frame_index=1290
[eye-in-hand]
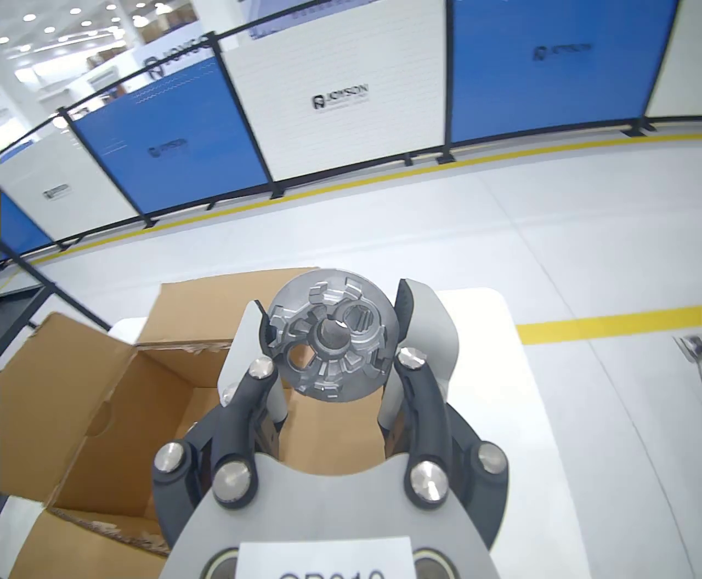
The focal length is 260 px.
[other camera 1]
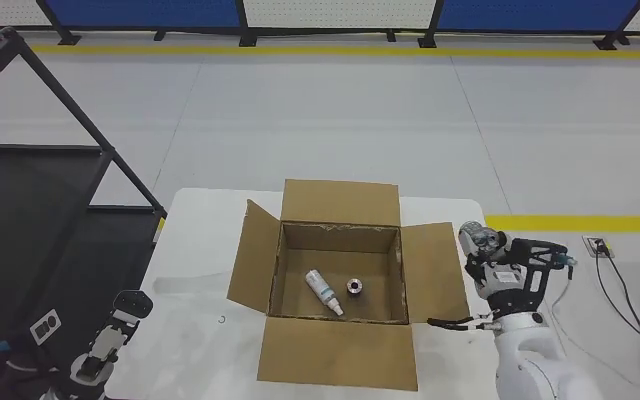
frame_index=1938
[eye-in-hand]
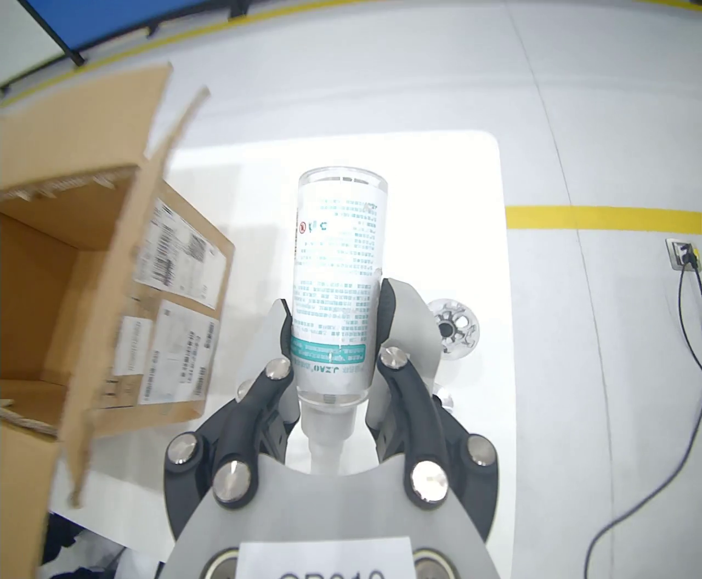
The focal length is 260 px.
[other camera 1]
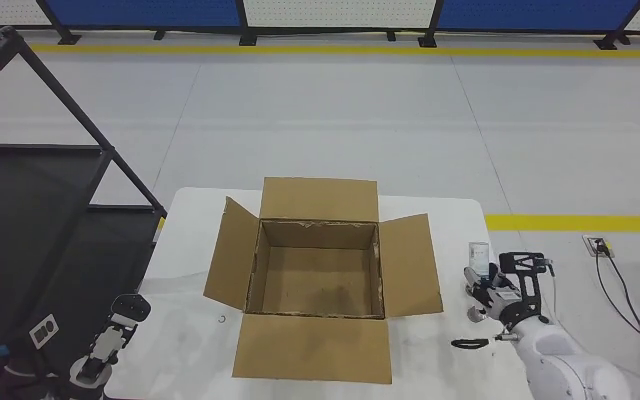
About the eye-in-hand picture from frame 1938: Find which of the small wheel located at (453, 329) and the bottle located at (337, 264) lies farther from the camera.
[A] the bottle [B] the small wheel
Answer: B
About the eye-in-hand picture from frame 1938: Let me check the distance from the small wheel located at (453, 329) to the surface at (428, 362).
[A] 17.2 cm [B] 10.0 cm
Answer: A
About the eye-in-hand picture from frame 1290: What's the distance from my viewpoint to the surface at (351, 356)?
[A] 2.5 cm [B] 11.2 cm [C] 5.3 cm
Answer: B
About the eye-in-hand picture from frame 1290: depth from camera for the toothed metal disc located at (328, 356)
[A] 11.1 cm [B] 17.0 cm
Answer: A
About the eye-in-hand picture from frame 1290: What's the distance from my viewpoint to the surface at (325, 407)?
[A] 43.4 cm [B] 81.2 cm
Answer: A
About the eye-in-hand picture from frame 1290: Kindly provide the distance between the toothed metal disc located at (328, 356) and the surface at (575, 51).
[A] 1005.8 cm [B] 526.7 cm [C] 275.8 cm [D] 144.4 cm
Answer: C
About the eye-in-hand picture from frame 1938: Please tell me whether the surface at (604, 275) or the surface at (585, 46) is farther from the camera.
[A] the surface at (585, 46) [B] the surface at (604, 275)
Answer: A
